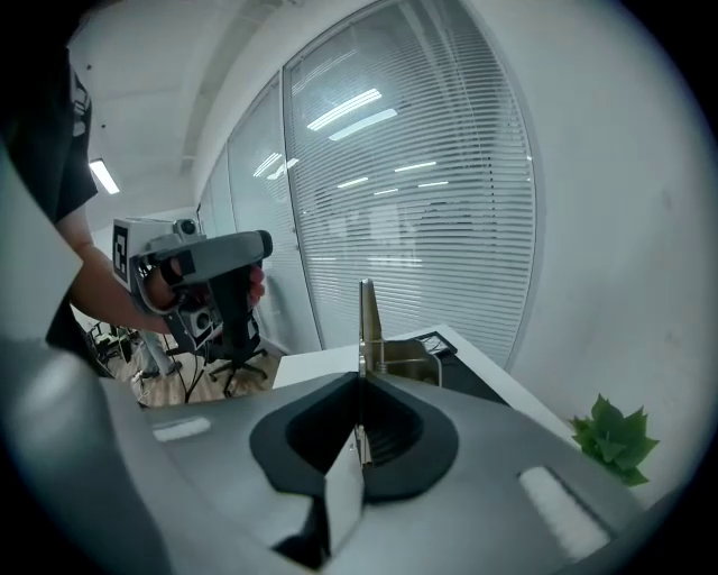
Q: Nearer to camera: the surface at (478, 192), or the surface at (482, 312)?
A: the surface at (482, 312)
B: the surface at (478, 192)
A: B: the surface at (478, 192)
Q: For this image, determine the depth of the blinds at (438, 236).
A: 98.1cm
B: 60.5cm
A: B: 60.5cm
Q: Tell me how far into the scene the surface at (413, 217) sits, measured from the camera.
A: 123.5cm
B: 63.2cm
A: B: 63.2cm
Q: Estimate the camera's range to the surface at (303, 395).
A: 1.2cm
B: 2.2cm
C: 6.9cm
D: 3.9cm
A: C: 6.9cm
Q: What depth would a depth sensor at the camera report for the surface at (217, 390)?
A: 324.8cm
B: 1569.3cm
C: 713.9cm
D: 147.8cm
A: D: 147.8cm
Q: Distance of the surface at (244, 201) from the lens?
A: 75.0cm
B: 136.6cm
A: B: 136.6cm
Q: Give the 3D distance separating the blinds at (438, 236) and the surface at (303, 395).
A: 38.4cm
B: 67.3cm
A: B: 67.3cm
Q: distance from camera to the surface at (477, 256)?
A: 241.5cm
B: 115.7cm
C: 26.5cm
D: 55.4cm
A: D: 55.4cm
